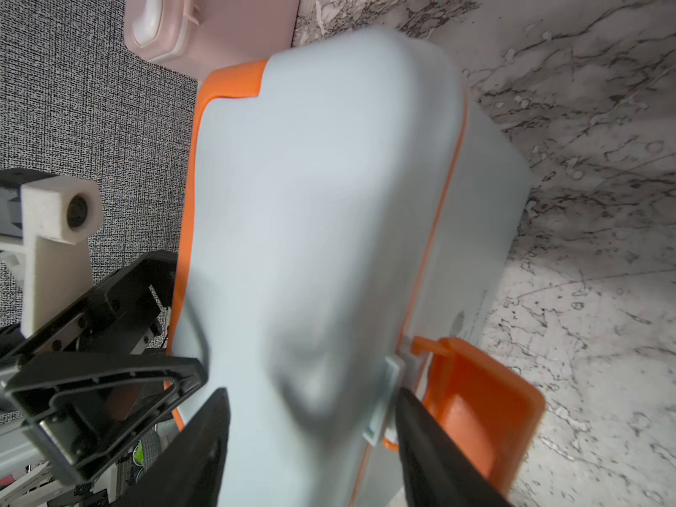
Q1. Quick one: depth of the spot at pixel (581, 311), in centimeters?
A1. 17.3

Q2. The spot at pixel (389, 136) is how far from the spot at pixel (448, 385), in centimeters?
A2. 7.0

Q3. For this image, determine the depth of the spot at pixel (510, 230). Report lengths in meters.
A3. 0.180

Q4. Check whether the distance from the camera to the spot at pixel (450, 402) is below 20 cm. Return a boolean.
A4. true

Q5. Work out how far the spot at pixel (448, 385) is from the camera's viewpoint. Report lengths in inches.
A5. 3.6

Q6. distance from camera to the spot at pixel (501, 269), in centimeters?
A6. 19.0

